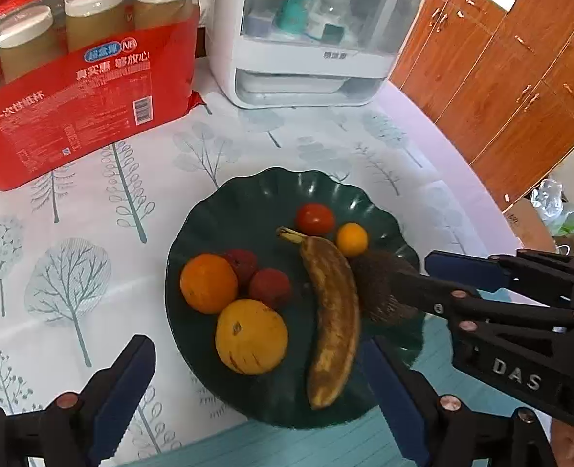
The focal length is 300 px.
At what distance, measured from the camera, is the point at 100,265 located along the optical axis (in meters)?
0.237

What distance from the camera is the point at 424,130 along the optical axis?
1.544ft

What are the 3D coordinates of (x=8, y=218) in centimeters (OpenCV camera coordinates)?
(-30.9, -2.6, 22.9)

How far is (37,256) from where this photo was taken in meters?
0.221

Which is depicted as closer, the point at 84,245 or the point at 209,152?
the point at 84,245

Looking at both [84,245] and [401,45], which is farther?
[401,45]

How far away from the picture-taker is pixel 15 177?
0.764 ft

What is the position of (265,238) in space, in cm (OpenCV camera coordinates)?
(-2.0, 0.5, 27.9)

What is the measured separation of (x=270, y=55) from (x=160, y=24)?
127 mm

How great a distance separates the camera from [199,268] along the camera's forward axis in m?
0.209

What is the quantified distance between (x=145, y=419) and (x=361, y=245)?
9.54 inches

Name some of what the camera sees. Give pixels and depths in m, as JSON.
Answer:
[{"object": "tomato", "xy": [315, 219], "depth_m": 0.282}, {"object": "white lidded appliance", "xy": [306, 25], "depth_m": 0.303}, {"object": "overripe banana", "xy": [333, 315], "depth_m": 0.227}, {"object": "dark green scalloped plate", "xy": [237, 202], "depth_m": 0.280}, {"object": "large yellow fruit", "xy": [252, 337], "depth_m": 0.192}, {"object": "brown kiwi", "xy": [377, 286], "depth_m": 0.238}]

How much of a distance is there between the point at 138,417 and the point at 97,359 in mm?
60

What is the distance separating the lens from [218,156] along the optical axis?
1.078 feet

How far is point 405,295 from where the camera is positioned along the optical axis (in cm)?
15.4

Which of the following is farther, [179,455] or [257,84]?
[257,84]

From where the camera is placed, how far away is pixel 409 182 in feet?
1.262

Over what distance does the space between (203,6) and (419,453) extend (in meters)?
0.488
